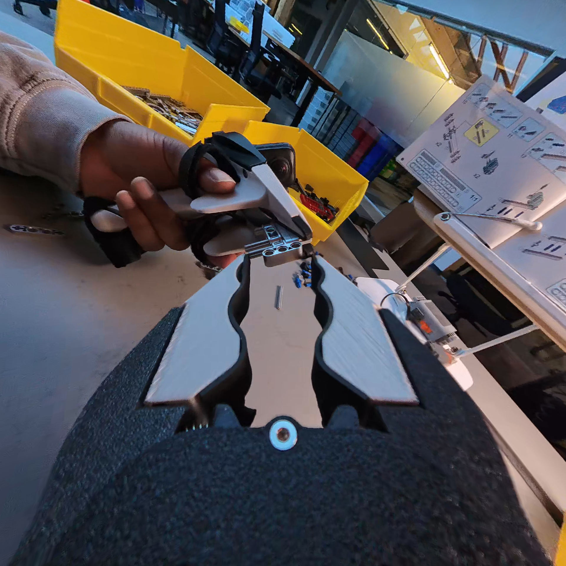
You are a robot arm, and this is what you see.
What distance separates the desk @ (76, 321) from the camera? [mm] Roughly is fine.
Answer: 165mm
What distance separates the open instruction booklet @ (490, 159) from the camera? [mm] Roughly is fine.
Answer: 295mm
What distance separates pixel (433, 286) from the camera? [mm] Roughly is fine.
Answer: 3006mm
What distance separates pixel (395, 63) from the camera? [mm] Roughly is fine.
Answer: 3986mm
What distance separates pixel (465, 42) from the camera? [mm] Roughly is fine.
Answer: 3598mm
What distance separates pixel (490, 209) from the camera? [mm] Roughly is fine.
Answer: 294mm
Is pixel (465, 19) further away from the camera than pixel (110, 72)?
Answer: Yes
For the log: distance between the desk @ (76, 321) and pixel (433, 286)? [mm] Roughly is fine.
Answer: 3505mm
